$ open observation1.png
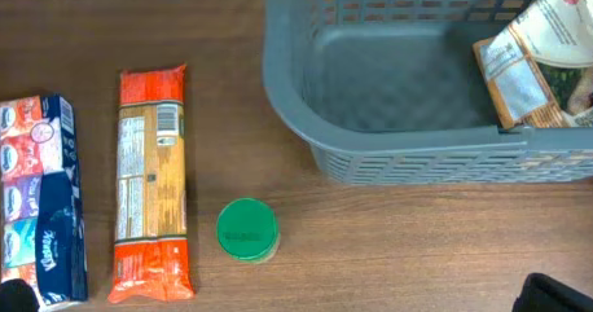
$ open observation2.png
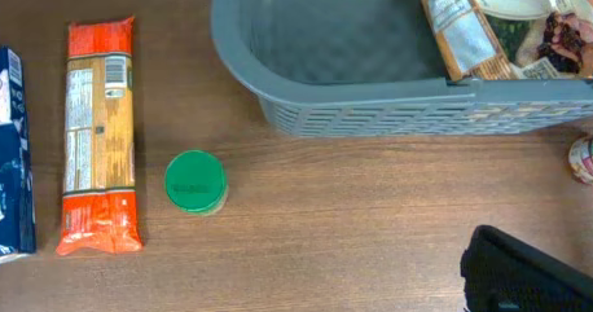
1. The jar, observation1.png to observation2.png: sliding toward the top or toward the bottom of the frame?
toward the top
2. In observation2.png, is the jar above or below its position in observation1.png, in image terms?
above
